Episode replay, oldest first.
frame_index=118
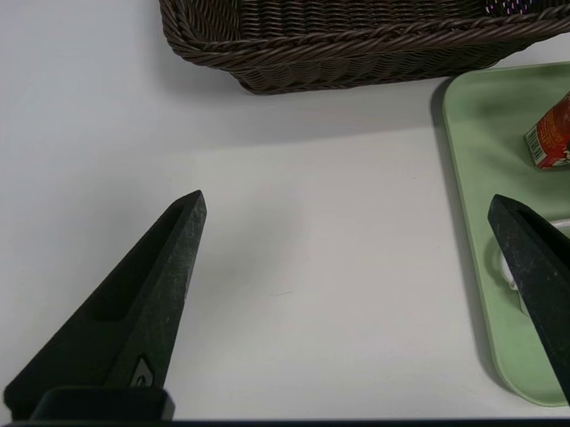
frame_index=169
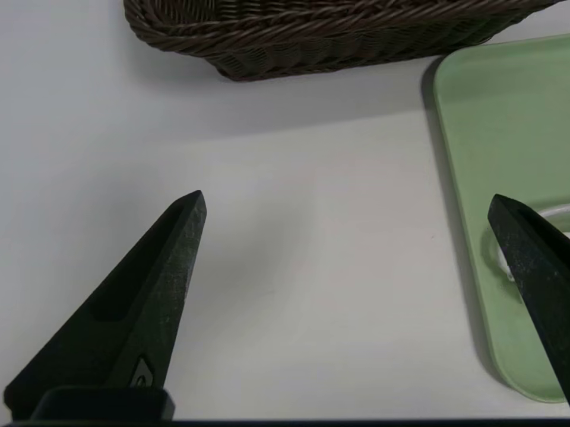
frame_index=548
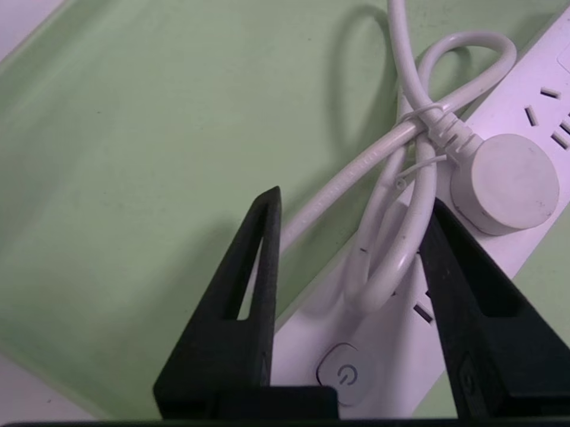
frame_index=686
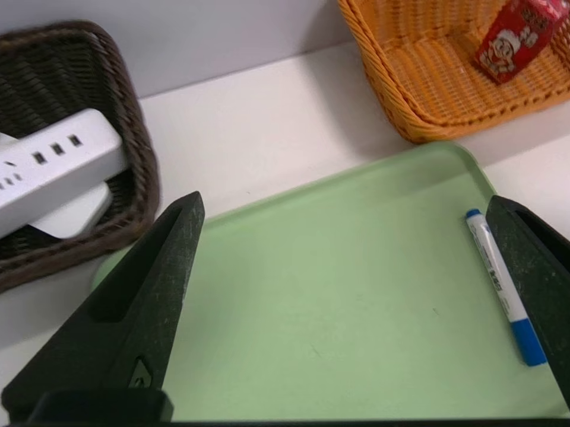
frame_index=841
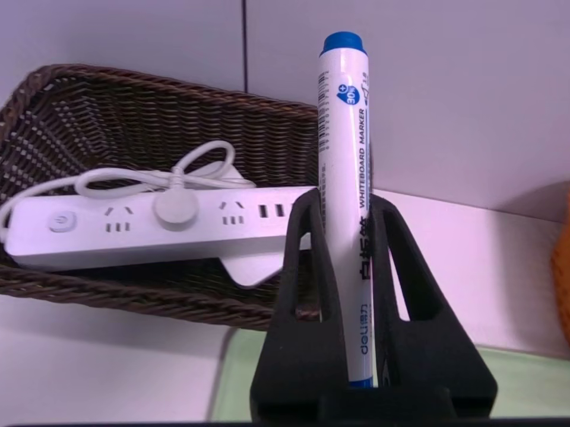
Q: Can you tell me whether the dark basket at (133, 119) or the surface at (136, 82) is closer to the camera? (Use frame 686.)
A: The dark basket at (133, 119) is the nearer one.
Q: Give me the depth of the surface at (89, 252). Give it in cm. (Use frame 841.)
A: The camera is 28.4 cm from the surface at (89, 252).
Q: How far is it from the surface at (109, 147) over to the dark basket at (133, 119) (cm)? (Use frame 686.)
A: 4.3 cm
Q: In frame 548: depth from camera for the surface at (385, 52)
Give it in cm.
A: It's roughly 17.2 cm from the lens.
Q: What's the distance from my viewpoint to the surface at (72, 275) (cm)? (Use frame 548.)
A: Close to 14.7 cm.
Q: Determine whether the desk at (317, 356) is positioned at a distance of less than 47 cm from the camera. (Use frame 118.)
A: yes
